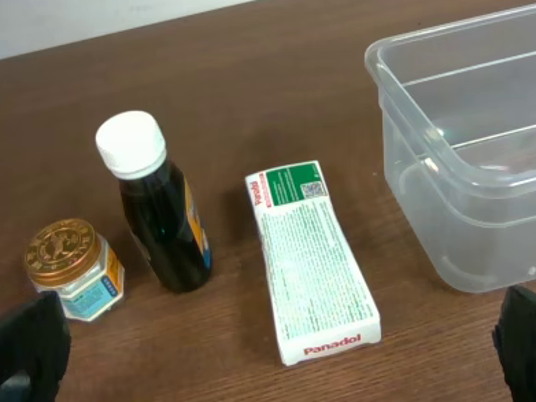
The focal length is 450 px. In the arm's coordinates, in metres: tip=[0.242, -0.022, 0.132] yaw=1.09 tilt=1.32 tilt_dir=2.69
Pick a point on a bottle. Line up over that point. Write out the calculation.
Bottle: pixel (155, 191)
Where the gripper would land: below the image
Error right in the image ≈ -0.073 m
Error up in the image ≈ 0.106 m
Image right, in the arm's axes = (cos(yaw), sin(yaw)) = (cos(1.09), sin(1.09)) = (0.462, 0.887)
Image up, in the arm's axes = (-sin(yaw), cos(yaw)) = (-0.887, 0.462)
Move = error right * image right + error up * image up = -0.073 * (0.462, 0.887) + 0.106 * (-0.887, 0.462) = (-0.128, -0.016) m
Target = tip + move = (0.242, -0.022) + (-0.128, -0.016) = (0.114, -0.038) m
Distance to move = sqrt((-0.128)^2 + (-0.016)^2) = 0.129 m
Lined up already (within 0.02 m)? 0.129 >= 0.02, so no
